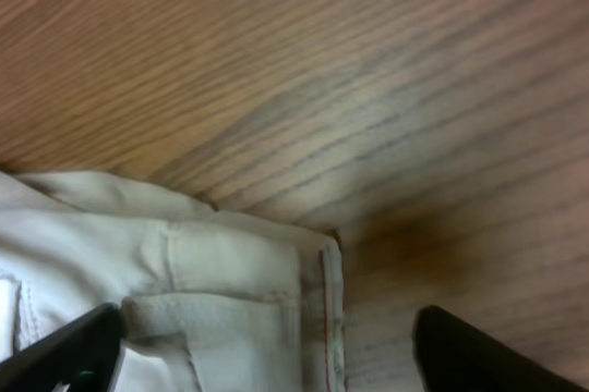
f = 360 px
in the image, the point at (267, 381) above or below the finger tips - Below.
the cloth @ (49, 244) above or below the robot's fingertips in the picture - Above.
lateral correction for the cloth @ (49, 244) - Left.
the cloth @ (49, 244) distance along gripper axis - 6.3cm.
